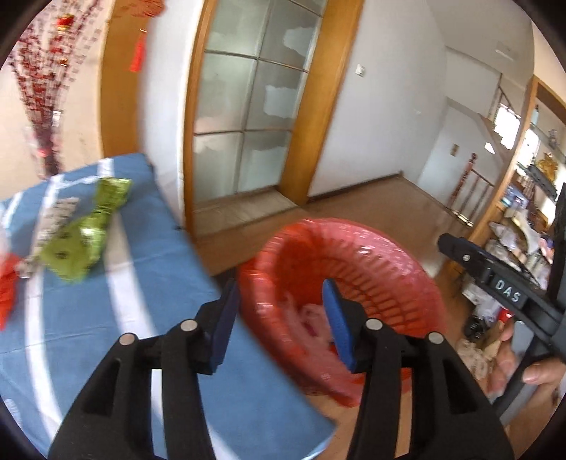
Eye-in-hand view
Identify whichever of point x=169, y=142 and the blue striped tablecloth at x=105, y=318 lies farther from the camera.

point x=169, y=142

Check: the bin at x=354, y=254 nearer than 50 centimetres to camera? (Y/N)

Y.

